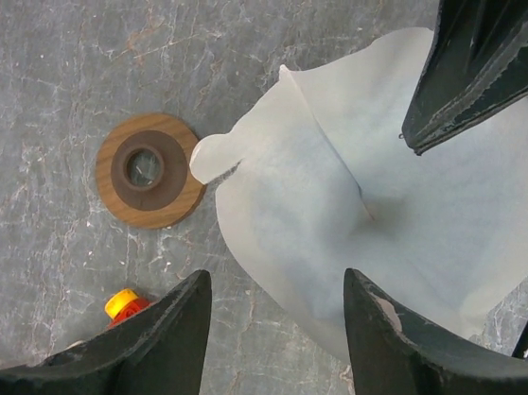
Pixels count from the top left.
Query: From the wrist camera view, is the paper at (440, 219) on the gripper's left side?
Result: nope
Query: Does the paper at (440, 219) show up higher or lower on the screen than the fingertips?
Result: higher
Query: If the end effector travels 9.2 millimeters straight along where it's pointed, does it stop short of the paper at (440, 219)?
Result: yep
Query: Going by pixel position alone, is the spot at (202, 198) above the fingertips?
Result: yep
